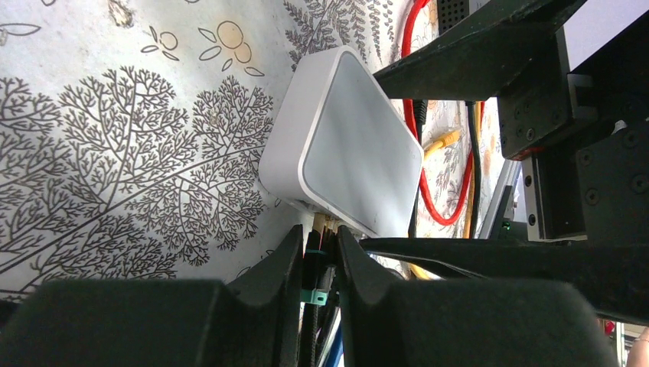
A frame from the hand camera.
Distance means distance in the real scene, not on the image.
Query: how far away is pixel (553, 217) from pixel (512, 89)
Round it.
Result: About 3 inches apart.
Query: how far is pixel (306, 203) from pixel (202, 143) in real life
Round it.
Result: Estimated: 2 inches.
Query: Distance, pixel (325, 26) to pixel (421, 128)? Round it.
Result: That's roughly 4 inches.
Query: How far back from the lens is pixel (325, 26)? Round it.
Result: Approximately 6 inches.
